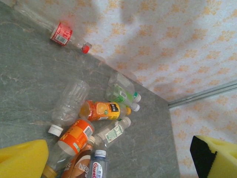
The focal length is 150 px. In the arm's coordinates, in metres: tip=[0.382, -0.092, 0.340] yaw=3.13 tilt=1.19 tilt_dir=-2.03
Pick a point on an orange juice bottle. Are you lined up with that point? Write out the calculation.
Orange juice bottle: pixel (103, 110)
Where the gripper would land if lowered vertically: (2, 165)
Error right in the picture ~ 0.200 m
Error up in the picture ~ 0.157 m
Picture right, in the arm's axes = (cos(yaw), sin(yaw)) = (cos(3.13), sin(3.13)) = (-1.000, 0.012)
Picture up, in the arm's axes = (-sin(yaw), cos(yaw)) = (-0.012, -1.000)
Move = error right * picture right + error up * picture up = 0.200 * (-1.000, 0.012) + 0.157 * (-0.012, -1.000) = (-0.202, -0.155) m
New position = tip + move = (0.382, -0.092) + (-0.202, -0.155) = (0.180, -0.247) m
Distance to move = sqrt((-0.202)**2 + (-0.155)**2) = 0.255 m
Lined up (within 0.02 m)? 0.255 >= 0.02, so no
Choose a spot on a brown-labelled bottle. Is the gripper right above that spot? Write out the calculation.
Brown-labelled bottle: pixel (78, 166)
Where the gripper would land if lowered vertically: (2, 165)
Error right in the picture ~ 0.141 m
Error up in the picture ~ 0.000 m
Picture right, in the arm's axes = (cos(yaw), sin(yaw)) = (cos(3.13), sin(3.13)) = (-1.000, 0.012)
Picture up, in the arm's axes = (-sin(yaw), cos(yaw)) = (-0.012, -1.000)
Move = error right * picture right + error up * picture up = 0.141 * (-1.000, 0.012) + 0.000 * (-0.012, -1.000) = (-0.141, 0.002) m
New position = tip + move = (0.382, -0.092) + (-0.141, 0.002) = (0.241, -0.090) m
Distance to move = sqrt((-0.141)**2 + 0.002**2) = 0.141 m
Lined up (within 0.02 m)? 0.141 >= 0.02, so no
